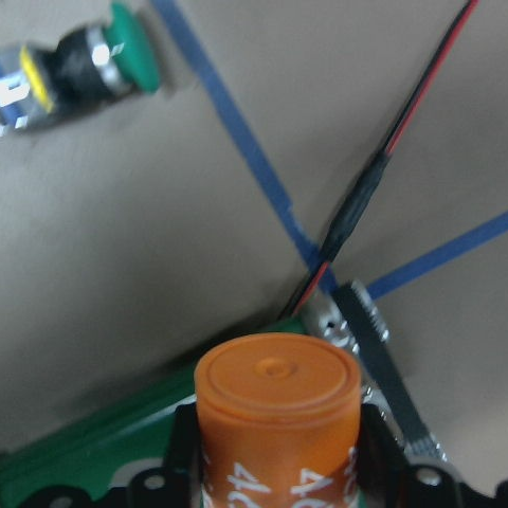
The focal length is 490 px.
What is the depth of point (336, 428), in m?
0.124
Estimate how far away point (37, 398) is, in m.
0.272
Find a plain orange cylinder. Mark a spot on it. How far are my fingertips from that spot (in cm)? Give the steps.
Where the fingertips would meet: at (274, 432), depth ≈ 16.0 cm
Plain orange cylinder: at (279, 394), depth ≈ 12.7 cm
Ahead = object depth - fingertip depth = 12.7 - 16.0 = -3.3 cm
Right of the fingertips ≈ -0.1 cm
Down from the fingertips ≈ -2.2 cm
Straight-line distance = √(ahead² + right² + down²) = √((-3.3)² + (-0.1)² + (-2.2)²) = 4.0 cm
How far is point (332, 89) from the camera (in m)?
0.226
